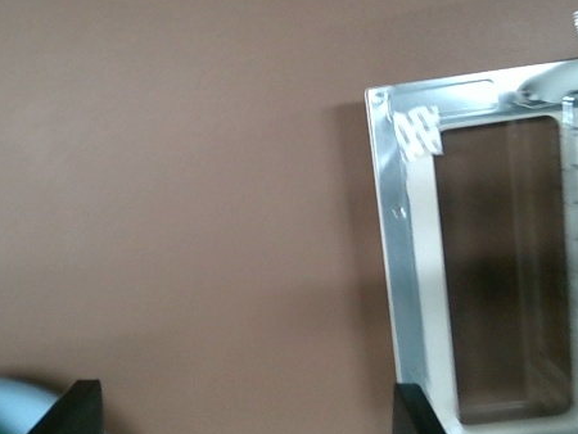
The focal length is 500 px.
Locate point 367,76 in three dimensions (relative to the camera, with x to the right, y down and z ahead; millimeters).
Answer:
(59, -106, 372)

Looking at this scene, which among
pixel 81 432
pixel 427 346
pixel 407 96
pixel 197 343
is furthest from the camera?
pixel 197 343

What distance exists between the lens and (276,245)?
38.9cm

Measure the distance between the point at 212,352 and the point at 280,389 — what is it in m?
0.064

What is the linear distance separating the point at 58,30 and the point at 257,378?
1.015 feet

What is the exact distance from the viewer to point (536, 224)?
387mm

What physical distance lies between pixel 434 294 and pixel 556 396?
0.149 meters

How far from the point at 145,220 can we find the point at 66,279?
8.0 centimetres

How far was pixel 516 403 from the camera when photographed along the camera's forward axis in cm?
40.8

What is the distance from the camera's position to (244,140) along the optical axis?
1.238 feet

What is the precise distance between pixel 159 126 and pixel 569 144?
1.013ft

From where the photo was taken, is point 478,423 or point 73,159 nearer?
point 73,159

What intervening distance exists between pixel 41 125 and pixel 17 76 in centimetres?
4.0

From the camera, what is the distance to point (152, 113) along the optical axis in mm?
373

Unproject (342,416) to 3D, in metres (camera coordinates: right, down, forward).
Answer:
(0.044, 0.165, 0.409)

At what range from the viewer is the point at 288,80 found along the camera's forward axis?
0.372 metres

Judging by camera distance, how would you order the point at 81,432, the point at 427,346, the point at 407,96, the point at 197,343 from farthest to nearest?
1. the point at 197,343
2. the point at 427,346
3. the point at 407,96
4. the point at 81,432

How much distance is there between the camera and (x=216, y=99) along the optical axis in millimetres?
373

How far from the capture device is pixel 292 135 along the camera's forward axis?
37.7cm

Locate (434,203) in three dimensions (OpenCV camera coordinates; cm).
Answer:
(10.6, -1.0, 36.0)

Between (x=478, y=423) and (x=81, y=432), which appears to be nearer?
(x=81, y=432)

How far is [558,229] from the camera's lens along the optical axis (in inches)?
15.28

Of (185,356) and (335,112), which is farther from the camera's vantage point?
(185,356)
